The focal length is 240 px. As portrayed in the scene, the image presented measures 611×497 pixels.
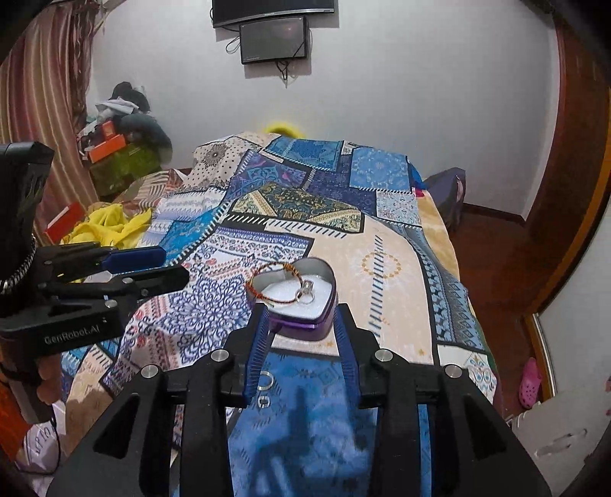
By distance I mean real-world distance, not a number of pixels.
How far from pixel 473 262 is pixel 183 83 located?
7.341 feet

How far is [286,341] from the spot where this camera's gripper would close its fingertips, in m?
0.12

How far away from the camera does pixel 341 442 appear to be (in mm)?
138

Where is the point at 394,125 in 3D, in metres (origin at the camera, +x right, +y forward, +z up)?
(0.601, 1.227, 0.793)

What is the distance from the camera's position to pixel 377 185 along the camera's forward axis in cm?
66.8

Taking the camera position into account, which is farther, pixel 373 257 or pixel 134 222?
pixel 134 222

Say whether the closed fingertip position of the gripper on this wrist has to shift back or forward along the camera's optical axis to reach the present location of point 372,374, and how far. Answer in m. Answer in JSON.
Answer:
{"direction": "back", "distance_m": 0.058}

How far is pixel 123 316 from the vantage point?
0.306ft

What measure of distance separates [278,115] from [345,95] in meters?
0.44

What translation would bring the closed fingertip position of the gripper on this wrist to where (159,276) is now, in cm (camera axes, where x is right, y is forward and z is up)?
(-9.2, 0.6, 2.1)

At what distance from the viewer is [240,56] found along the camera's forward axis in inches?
41.58

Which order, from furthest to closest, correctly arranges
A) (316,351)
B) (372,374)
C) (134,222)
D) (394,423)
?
1. (134,222)
2. (316,351)
3. (372,374)
4. (394,423)

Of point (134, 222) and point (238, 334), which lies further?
point (134, 222)

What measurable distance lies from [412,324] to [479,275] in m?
1.26

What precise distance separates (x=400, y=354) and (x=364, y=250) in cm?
16.9

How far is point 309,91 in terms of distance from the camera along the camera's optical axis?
118.5cm

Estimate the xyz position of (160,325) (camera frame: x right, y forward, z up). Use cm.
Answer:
(-15.7, 22.8, -8.3)

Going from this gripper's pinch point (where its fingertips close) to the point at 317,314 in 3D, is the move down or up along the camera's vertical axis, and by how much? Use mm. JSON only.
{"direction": "down", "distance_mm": 23}

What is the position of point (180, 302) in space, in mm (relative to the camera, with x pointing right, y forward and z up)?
(-153, 276, -64)

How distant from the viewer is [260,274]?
0.896 feet

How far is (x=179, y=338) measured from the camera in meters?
0.23

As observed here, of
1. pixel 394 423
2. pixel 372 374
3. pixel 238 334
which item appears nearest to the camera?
pixel 394 423

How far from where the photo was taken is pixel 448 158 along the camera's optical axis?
1.27 metres

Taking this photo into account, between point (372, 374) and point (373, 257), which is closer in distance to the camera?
point (372, 374)

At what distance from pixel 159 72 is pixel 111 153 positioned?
2.287 feet

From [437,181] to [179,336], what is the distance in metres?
1.53

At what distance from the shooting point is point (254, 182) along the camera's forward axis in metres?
0.53
